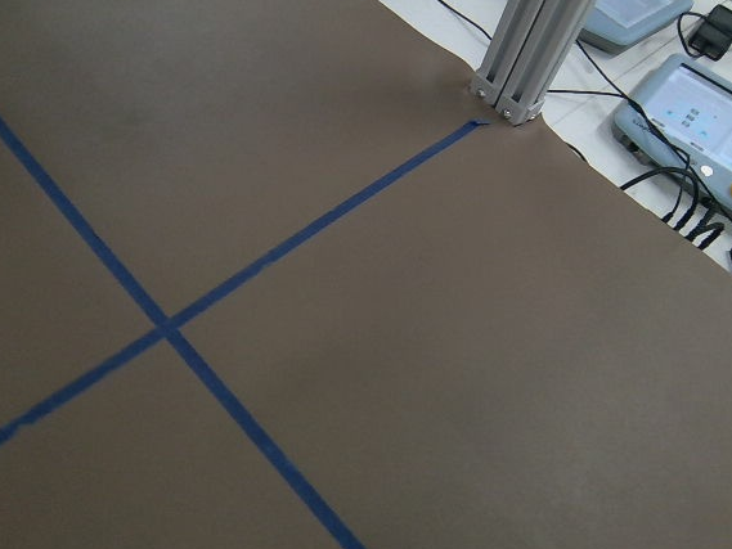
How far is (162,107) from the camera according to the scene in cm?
51.2

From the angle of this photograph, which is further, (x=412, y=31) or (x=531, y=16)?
(x=412, y=31)

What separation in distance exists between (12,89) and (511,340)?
0.46m

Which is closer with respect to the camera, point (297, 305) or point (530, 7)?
point (297, 305)

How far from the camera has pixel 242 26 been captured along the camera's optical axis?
1.925 feet

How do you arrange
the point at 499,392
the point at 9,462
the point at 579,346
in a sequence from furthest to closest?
the point at 579,346
the point at 499,392
the point at 9,462

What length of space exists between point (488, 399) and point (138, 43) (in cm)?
44.4

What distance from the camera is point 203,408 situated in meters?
0.38

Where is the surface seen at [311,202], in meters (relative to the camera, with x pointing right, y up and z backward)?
(-0.044, 0.059, -0.485)

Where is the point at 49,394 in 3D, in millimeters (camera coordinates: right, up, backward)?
(-196, -74, -368)

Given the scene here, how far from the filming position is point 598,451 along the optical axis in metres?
0.41

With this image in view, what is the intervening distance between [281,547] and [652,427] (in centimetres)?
27.4

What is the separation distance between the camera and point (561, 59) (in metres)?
0.52

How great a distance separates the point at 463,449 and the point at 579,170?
302mm

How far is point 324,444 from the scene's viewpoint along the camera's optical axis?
383 millimetres

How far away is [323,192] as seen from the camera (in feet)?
1.62

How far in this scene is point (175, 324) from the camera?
40.8cm

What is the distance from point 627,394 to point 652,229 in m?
0.17

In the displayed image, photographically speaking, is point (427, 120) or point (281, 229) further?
point (427, 120)

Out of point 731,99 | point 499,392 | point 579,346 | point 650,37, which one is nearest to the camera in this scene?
point 499,392

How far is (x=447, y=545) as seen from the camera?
1.194 ft

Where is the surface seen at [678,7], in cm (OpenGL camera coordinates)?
(47.2, 40.4, -89.2)

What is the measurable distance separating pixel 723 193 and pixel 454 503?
0.53m
